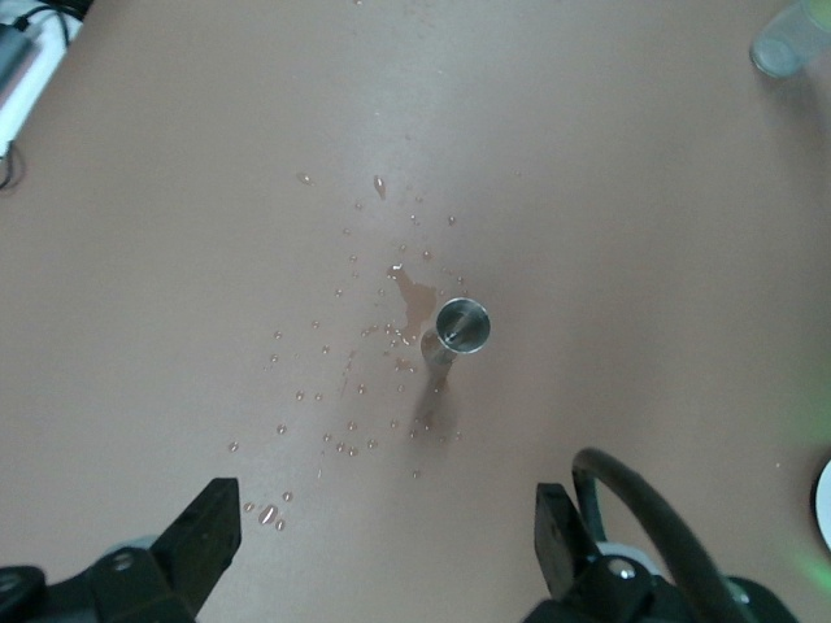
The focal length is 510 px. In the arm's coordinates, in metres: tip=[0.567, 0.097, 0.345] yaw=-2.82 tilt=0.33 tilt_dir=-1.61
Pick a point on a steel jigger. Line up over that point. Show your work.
Steel jigger: at (455, 334)
Going straight down, the gripper lands at: (369, 455)
Error right in the picture ≈ 0.074 m
Error up in the picture ≈ 0.107 m
Picture right, in the arm's axes = (cos(yaw), sin(yaw)) = (cos(-2.82), sin(-2.82)) = (-0.949, -0.316)
Picture up, in the arm's axes = (-sin(yaw), cos(yaw)) = (0.316, -0.949)
Move = error right × picture right + error up × picture up = 0.074 × (-0.949, -0.316) + 0.107 × (0.316, -0.949) = (-0.036, -0.125) m
New position = tip + move = (0.567, 0.097) + (-0.036, -0.125) = (0.531, -0.028) m
Length of the move = √((-0.036)² + (-0.125)²) = 0.130 m
Lined up before the move (within 0.02 m)? 0.130 ≥ 0.02, so no
